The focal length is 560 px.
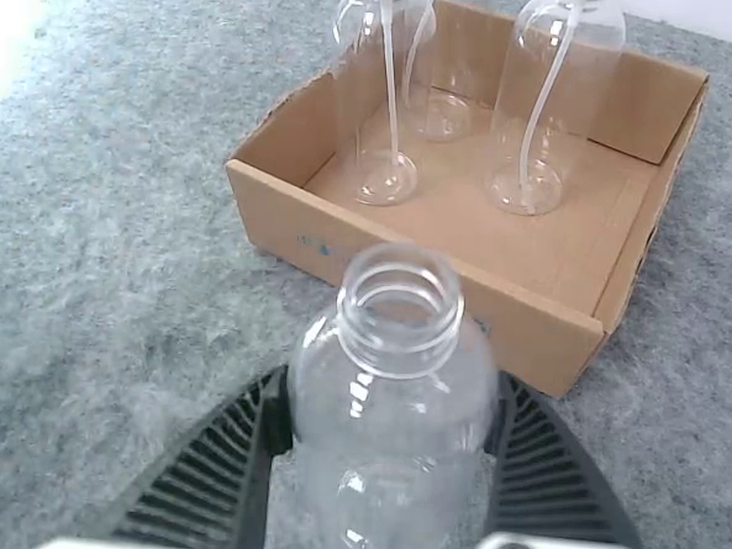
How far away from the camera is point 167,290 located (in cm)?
25.7

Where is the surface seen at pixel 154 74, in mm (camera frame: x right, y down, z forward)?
(-134, -127, 357)

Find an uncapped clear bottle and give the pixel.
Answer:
(393,374)

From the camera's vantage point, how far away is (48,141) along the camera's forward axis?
32.0 centimetres

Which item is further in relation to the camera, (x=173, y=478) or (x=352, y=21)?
(x=352, y=21)

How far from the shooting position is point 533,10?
218 millimetres

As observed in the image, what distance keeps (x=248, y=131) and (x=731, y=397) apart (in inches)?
10.70

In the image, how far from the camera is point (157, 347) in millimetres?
240

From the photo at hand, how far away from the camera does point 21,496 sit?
0.20m

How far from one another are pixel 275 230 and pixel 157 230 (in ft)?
0.24

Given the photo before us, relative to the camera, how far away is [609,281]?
256 millimetres

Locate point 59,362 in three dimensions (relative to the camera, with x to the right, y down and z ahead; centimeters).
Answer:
(-13.0, 3.7, 23.7)

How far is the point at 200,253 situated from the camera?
10.62 inches

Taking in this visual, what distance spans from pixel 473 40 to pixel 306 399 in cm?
25.3

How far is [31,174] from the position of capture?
304 mm

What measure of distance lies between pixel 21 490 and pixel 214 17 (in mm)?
322

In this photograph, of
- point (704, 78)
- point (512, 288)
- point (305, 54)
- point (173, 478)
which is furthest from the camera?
point (305, 54)

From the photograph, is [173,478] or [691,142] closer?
[173,478]
